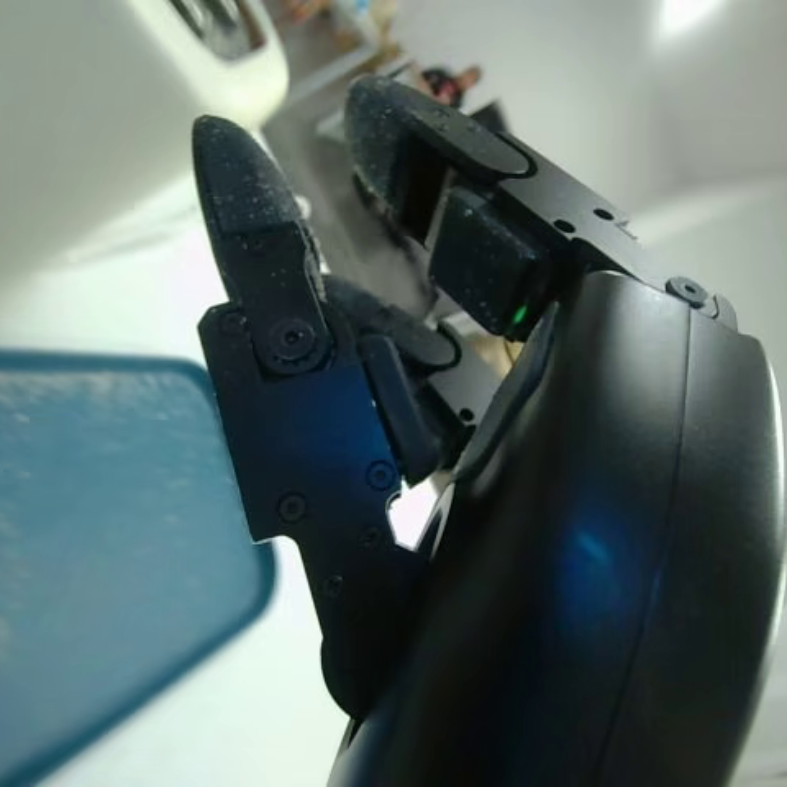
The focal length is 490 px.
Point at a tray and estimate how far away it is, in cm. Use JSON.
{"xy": [56, 541], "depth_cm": 20.5}
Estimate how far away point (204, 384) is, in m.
0.318
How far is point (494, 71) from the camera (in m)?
3.563
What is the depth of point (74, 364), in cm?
23.9
